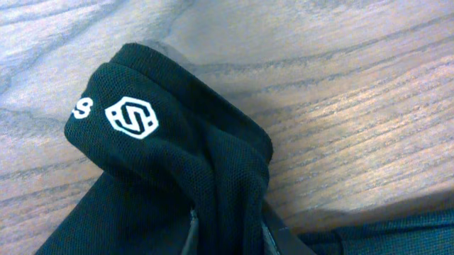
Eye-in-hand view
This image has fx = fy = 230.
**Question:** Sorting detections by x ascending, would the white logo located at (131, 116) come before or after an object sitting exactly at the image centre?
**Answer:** Before.

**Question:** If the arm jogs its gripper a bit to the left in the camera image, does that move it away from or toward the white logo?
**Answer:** Toward.

